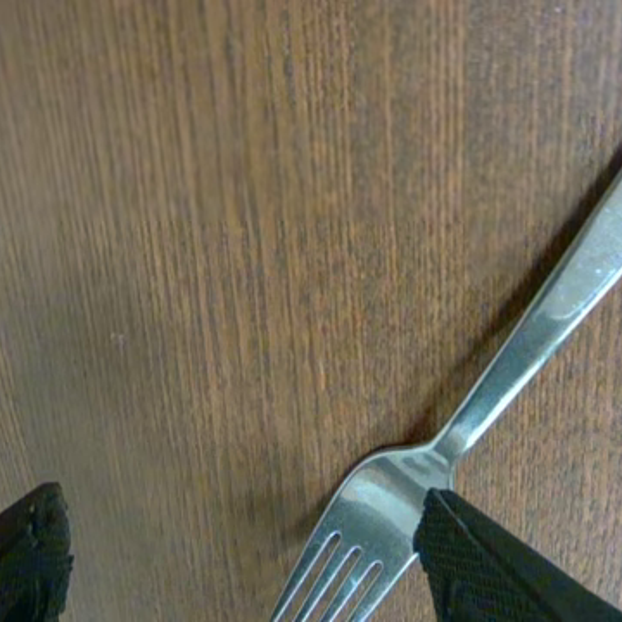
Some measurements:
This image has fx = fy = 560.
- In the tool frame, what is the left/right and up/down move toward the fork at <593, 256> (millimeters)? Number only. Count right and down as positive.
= (75, -32)
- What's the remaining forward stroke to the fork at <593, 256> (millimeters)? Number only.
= 42
